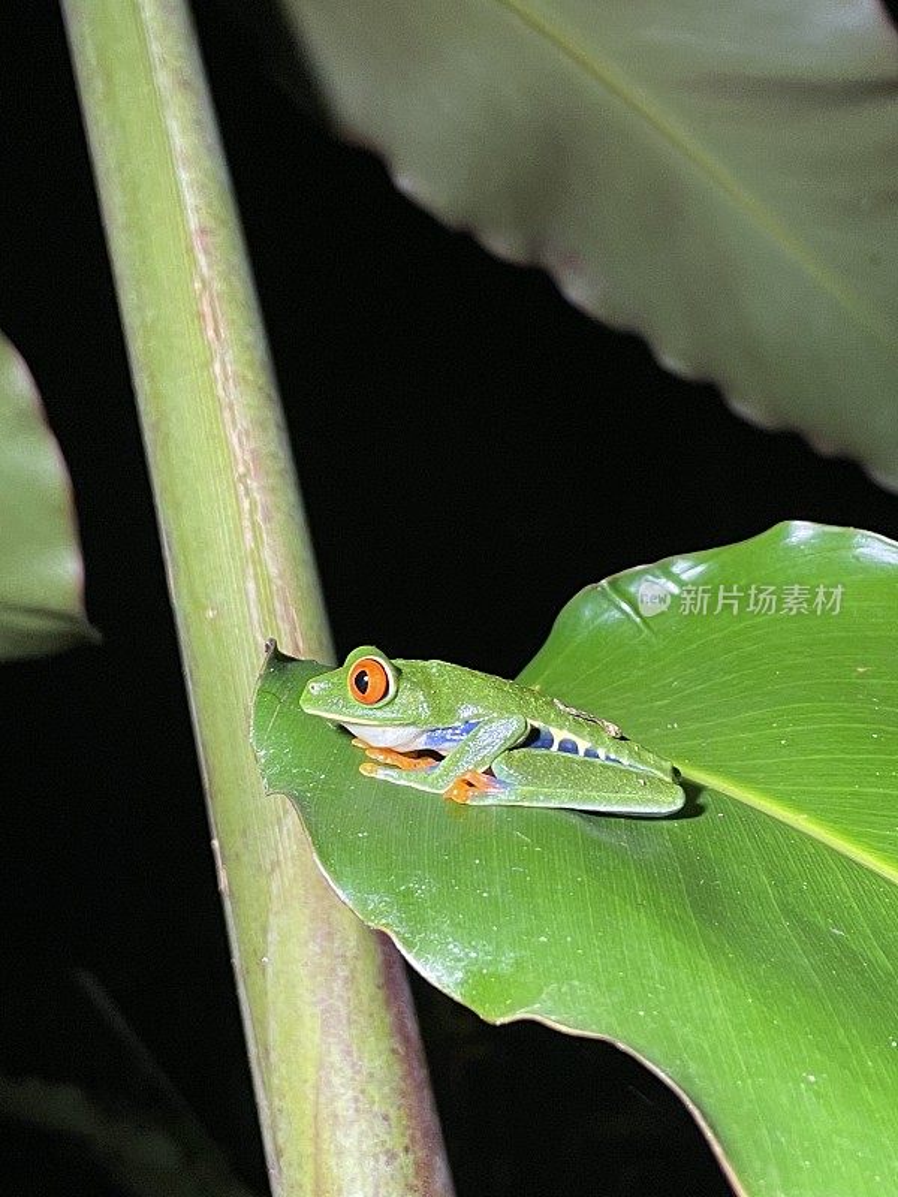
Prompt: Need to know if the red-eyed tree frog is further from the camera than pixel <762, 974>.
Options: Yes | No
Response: Yes

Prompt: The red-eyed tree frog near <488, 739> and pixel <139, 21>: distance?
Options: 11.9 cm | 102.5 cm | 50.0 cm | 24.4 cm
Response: 11.9 cm

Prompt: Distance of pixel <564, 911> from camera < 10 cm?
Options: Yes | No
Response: No

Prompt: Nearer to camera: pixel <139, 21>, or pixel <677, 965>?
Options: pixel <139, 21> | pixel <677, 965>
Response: pixel <677, 965>

